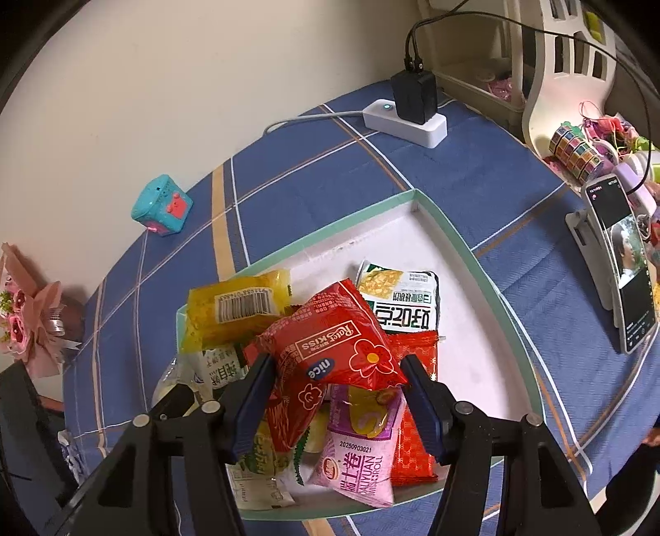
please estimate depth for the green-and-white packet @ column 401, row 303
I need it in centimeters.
17.5 centimeters
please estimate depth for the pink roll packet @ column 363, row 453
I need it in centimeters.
10.8 centimeters
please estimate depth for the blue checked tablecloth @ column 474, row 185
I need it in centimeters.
22.3 centimeters
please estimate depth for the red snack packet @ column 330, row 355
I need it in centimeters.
9.9 centimeters
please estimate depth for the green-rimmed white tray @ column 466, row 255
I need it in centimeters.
17.7 centimeters
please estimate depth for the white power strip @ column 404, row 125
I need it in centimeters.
25.8 centimeters
